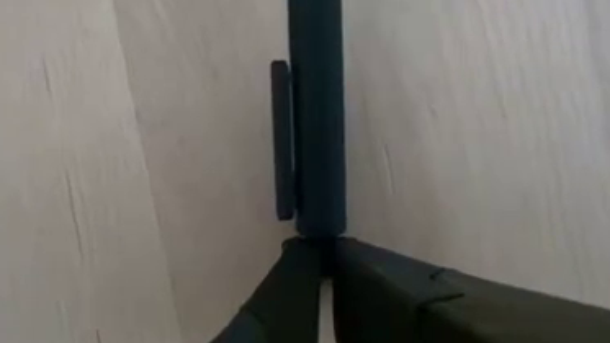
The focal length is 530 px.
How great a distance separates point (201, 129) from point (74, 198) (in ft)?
0.097

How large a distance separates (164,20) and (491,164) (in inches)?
2.66

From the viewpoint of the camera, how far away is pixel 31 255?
105mm

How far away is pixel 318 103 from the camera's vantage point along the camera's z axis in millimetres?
97

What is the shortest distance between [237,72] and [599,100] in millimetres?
67

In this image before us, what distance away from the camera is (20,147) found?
103 mm

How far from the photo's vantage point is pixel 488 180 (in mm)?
100

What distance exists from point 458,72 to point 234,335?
0.063 m

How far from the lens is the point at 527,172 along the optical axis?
3.93 inches

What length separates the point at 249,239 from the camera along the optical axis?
0.337 ft

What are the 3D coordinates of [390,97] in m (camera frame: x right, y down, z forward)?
(0.016, -0.014, 0.100)

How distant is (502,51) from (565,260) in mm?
41

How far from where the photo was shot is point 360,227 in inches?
4.01

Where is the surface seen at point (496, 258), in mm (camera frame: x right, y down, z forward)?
(36, 16, 101)

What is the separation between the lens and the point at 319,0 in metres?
0.096

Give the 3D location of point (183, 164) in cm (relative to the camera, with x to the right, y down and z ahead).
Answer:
(-2.4, -0.1, 10.2)

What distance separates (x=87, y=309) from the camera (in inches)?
4.13

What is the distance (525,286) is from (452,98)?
0.038 metres
